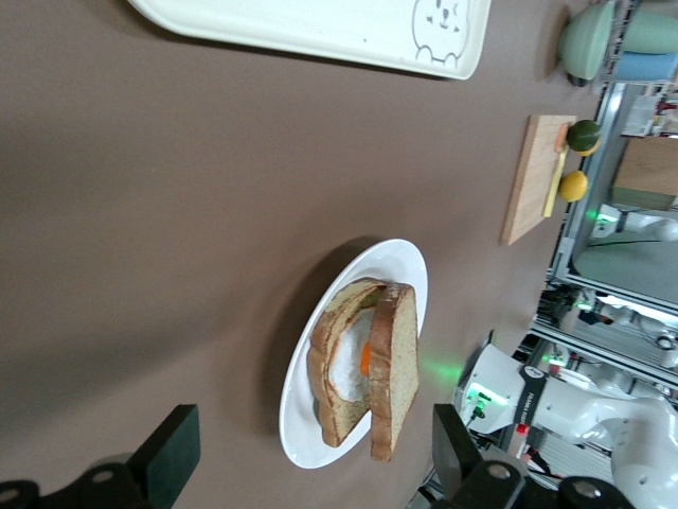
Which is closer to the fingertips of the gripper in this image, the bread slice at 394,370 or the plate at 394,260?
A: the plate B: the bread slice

B

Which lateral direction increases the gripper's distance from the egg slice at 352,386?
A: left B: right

A

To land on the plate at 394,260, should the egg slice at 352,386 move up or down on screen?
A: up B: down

A

